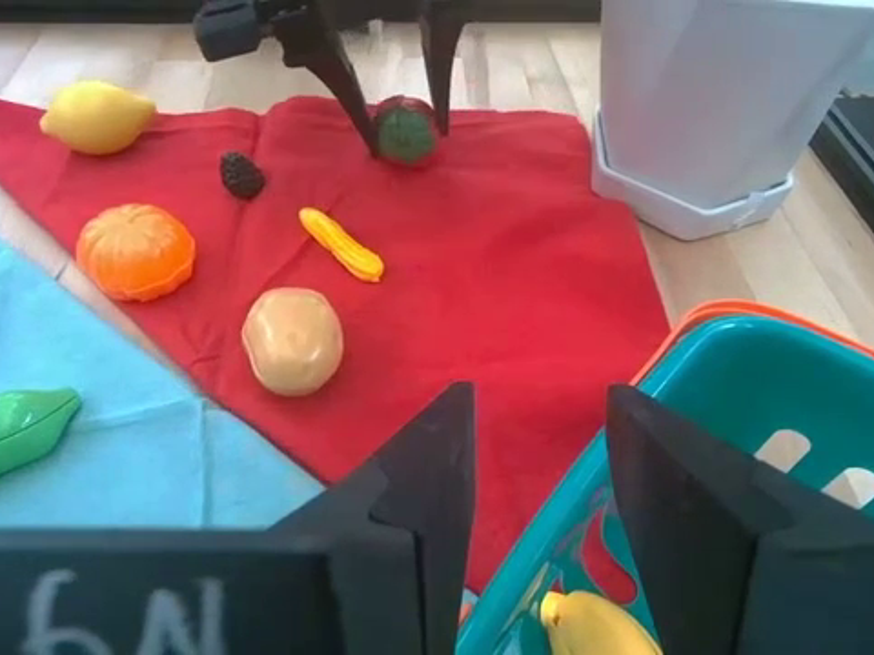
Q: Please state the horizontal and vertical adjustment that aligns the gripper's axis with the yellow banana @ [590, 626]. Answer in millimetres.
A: The sideways and vertical offset from the gripper's axis to the yellow banana @ [590, 626] is 28 mm to the right and 109 mm down.
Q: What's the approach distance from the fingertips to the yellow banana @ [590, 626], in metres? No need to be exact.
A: Something like 0.05 m.
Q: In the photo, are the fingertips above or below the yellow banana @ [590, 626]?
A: The fingertips appear above the yellow banana @ [590, 626] in the photo.
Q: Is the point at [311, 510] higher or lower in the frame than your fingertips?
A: In the frame, the point at [311, 510] appears lower than the fingertips.
